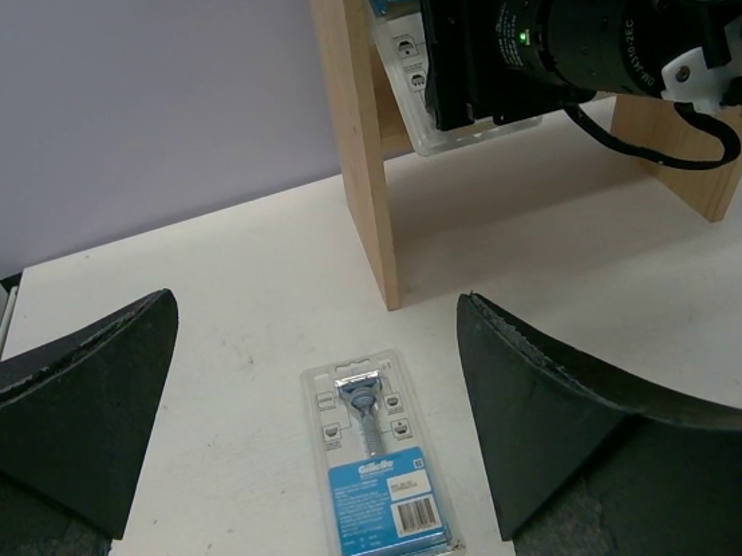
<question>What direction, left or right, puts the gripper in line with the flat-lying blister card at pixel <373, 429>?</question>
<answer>right</answer>
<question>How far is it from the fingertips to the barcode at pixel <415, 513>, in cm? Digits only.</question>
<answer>32.1</answer>
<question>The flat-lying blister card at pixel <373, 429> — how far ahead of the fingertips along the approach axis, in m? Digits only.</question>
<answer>0.087</answer>
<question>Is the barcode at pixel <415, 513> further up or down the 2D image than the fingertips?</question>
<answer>down</answer>
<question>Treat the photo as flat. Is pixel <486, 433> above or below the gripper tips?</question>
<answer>below</answer>
